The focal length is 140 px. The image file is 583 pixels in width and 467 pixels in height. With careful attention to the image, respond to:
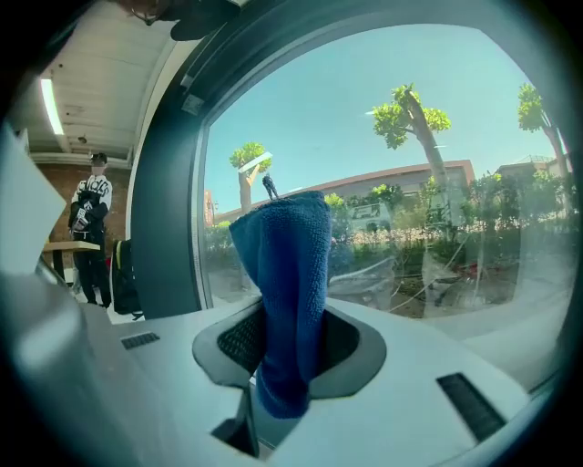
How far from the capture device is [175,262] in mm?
226

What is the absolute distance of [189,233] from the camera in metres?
0.250

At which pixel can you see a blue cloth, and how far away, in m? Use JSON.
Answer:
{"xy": [290, 264], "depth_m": 0.077}

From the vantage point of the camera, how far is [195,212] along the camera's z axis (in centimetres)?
26.0

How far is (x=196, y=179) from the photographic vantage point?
0.263 meters

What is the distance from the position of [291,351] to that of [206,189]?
33.5 centimetres

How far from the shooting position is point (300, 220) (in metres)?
0.076

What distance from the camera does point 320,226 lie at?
0.077 m

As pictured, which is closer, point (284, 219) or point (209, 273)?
point (284, 219)

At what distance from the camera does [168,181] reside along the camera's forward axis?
216 mm

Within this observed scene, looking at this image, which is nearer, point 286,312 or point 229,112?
point 286,312

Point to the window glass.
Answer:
(400, 129)

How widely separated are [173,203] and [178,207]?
1.2 cm

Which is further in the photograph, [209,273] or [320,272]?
[209,273]

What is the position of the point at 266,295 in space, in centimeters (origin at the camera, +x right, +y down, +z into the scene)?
(-1.6, 3.9, 7.8)

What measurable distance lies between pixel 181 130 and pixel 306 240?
387 millimetres

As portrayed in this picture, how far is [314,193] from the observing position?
0.084 meters

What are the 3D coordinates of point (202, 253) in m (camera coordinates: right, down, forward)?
(-0.199, 0.049, 0.272)
